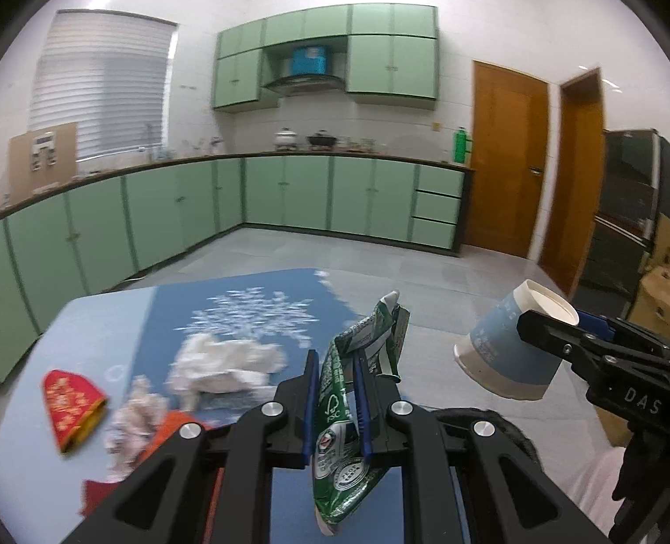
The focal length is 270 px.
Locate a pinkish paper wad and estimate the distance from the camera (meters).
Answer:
(135, 414), 0.175 meters

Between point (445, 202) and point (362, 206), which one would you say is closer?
point (445, 202)

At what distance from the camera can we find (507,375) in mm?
142

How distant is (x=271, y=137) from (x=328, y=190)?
44.83 inches

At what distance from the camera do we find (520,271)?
6.458ft

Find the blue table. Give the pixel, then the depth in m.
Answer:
(111, 313), 0.354 m

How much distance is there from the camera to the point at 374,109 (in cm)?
231.3

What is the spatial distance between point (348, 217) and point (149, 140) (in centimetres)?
194.7

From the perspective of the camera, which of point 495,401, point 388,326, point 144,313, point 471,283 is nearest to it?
point 388,326

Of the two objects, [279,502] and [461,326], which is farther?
[461,326]

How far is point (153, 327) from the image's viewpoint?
1.113 feet

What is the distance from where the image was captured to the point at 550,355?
0.12 meters

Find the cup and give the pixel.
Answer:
(506, 348)

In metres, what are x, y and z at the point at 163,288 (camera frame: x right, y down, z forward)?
(-0.333, 0.028, 0.448)

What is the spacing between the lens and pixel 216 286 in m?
0.47

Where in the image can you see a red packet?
(72, 401)

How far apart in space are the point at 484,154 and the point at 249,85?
7.956ft

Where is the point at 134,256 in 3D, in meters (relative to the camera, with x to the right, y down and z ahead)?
(-1.352, -0.126, 1.453)

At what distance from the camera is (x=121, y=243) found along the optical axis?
1329mm

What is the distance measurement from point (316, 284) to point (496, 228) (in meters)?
2.58

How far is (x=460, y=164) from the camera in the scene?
6.278 feet
